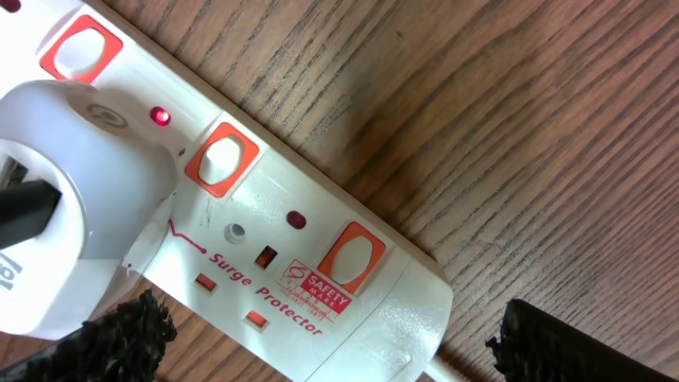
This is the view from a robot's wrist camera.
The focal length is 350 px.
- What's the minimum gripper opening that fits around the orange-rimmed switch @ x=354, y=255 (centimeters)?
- about 1.6 centimeters
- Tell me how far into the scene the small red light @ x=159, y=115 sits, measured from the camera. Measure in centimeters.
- about 11.0 centimeters
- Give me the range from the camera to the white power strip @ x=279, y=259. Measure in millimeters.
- about 117 millimeters
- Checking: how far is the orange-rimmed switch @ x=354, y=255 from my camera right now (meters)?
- about 0.118 meters
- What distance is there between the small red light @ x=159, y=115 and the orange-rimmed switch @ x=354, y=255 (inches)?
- about 3.1 inches
